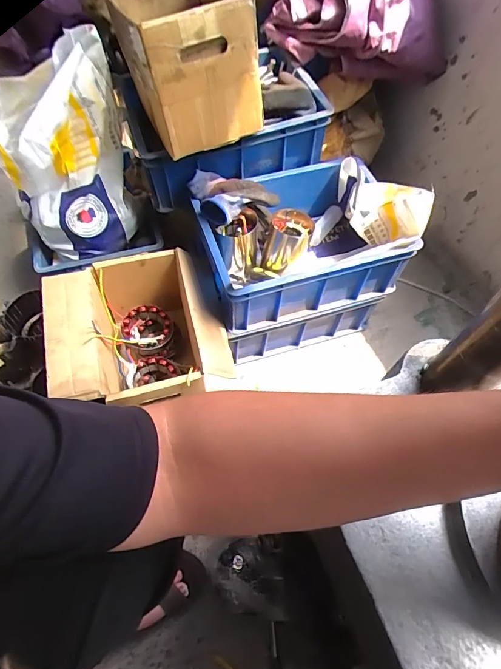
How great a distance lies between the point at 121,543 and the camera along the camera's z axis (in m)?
0.27

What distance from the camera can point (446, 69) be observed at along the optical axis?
103.6 centimetres

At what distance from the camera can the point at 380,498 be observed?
262 millimetres

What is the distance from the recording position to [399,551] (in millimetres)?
374

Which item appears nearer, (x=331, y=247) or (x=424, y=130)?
(x=331, y=247)

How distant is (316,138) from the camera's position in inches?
33.97

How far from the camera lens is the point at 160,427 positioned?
28.0 cm

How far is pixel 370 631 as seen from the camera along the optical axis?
0.62 meters

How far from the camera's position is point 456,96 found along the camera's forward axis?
40.32 inches

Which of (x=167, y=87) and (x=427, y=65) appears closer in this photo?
(x=167, y=87)

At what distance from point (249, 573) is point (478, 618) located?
0.43m

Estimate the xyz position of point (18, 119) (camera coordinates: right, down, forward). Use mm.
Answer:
(-438, -404, 760)

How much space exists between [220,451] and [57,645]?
23.2 cm

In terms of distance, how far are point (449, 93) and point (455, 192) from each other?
0.23 m

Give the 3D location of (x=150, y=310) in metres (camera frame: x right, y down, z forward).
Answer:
(-0.233, -0.054, 0.933)

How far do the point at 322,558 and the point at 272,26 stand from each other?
1107 mm

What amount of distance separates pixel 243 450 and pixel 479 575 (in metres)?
0.27

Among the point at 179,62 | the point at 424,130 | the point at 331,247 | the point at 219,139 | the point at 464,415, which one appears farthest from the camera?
the point at 424,130

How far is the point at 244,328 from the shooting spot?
850mm

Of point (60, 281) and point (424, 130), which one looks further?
point (424, 130)

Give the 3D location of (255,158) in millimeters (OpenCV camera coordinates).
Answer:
(8, -367, 862)

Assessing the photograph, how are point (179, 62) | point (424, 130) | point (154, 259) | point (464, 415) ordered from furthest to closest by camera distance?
1. point (424, 130)
2. point (154, 259)
3. point (179, 62)
4. point (464, 415)

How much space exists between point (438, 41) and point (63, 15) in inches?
46.88
